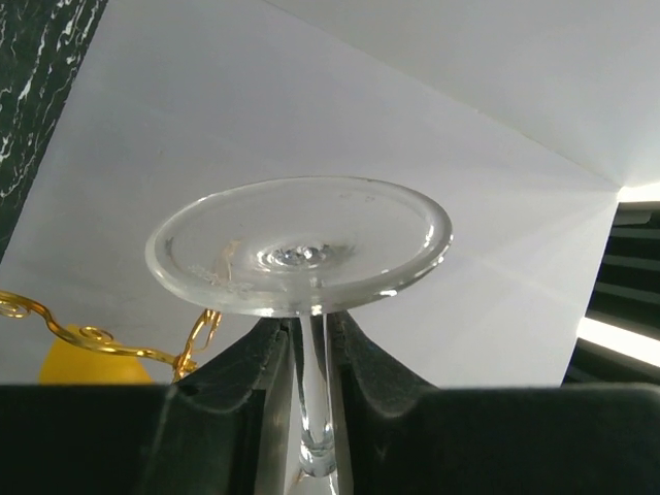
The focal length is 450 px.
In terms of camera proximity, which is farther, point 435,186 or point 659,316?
point 659,316

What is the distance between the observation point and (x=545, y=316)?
82.5cm

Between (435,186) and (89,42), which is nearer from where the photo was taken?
(89,42)

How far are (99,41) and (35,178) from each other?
0.234 meters

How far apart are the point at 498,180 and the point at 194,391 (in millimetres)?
829

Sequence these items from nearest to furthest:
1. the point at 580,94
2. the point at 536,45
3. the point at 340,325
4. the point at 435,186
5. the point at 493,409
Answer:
the point at 493,409 → the point at 340,325 → the point at 536,45 → the point at 580,94 → the point at 435,186

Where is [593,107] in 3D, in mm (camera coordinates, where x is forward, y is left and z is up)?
(698, -407, 216)

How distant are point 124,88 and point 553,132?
73.2cm

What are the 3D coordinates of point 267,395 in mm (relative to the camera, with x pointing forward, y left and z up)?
(72, 10, -24)

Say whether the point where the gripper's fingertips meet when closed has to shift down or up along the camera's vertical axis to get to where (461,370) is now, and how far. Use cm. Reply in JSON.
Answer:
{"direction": "down", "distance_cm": 20.1}

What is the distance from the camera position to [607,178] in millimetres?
859

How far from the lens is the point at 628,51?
0.579 metres

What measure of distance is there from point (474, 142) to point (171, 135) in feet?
1.732

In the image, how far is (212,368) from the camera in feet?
0.279

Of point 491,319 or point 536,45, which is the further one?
point 491,319

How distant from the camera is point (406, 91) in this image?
792 mm

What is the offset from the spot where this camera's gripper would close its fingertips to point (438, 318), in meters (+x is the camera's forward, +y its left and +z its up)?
(0.646, -0.199, -0.106)

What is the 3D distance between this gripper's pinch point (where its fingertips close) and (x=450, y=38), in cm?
64.1

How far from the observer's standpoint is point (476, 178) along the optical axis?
0.812 meters

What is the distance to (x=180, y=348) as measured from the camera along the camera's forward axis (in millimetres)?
732

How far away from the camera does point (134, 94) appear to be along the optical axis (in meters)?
0.707

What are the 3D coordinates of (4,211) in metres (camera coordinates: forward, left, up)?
(0.614, 0.463, 0.051)

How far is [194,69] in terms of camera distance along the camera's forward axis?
0.724 metres

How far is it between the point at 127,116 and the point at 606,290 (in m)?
2.928

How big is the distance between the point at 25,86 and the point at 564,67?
2.385ft

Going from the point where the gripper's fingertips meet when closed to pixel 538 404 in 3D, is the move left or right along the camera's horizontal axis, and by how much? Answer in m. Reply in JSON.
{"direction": "right", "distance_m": 0.023}

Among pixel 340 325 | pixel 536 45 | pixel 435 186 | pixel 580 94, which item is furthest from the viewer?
pixel 435 186
